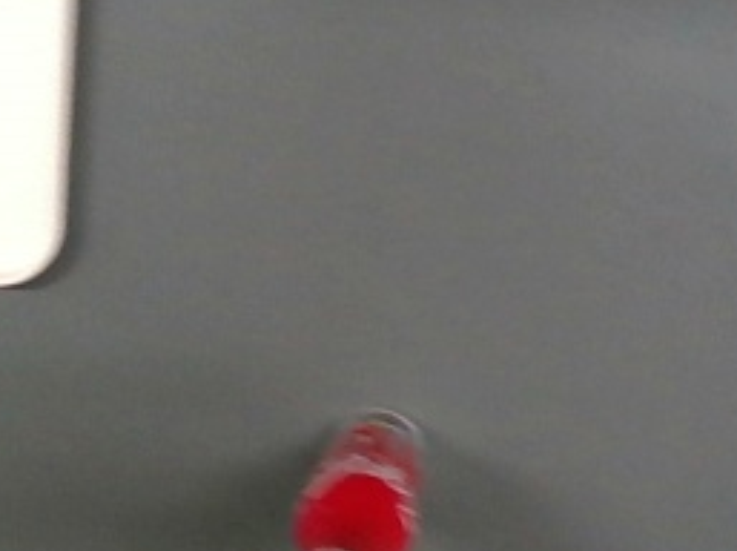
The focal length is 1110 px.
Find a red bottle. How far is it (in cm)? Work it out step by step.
Pixel: (359, 503)
Endpoints: (296, 519), (413, 527)
Size in the image = sqrt((413 - 296)^2 + (527 - 519)^2) = 117 px
Physical size: about 5.2 cm
Distance from the camera = focal length * physical size / size in the image = 1110 * 5.2 / 117 = 49.3 cm
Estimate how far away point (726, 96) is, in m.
0.580
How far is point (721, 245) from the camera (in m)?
0.592
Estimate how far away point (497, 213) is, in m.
0.589
